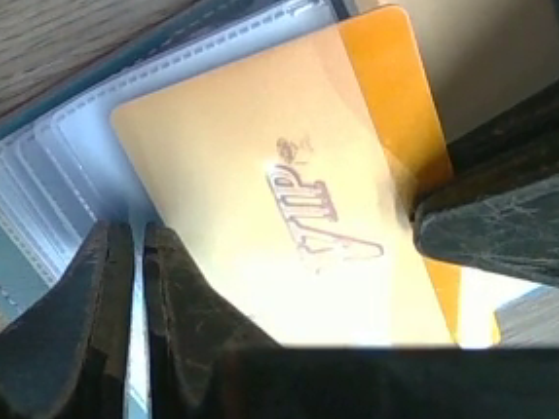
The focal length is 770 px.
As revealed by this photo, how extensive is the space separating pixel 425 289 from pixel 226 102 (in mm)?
60

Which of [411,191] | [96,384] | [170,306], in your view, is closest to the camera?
[96,384]

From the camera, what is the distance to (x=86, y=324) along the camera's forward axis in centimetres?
8.9

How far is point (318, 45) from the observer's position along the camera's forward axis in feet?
0.43

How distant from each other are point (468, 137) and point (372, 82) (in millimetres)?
24

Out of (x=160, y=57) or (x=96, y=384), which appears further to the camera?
(x=160, y=57)

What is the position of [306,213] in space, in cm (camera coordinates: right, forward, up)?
(0.5, 14.8, -0.1)

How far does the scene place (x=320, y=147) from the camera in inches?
5.54

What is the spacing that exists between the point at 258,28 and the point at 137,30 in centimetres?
2.3

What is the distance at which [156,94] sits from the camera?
0.428 feet

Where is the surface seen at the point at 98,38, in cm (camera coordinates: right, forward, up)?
(-3.2, 13.2, 3.1)

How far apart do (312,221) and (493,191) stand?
0.03m

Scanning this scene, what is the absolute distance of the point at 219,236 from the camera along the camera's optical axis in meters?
0.15

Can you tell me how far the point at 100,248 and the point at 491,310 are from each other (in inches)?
3.66

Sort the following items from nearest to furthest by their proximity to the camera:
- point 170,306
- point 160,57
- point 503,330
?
point 170,306 → point 160,57 → point 503,330

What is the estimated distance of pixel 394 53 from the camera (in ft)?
0.44

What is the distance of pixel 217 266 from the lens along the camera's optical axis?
0.15 metres

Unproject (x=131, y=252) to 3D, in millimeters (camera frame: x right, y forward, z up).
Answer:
(-24, 125, -7)

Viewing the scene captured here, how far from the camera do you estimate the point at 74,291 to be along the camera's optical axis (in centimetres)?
10.0

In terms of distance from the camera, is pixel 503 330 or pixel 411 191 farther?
pixel 503 330

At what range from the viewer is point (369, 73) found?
0.440 ft

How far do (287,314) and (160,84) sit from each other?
0.06m

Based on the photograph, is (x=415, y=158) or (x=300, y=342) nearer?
(x=415, y=158)
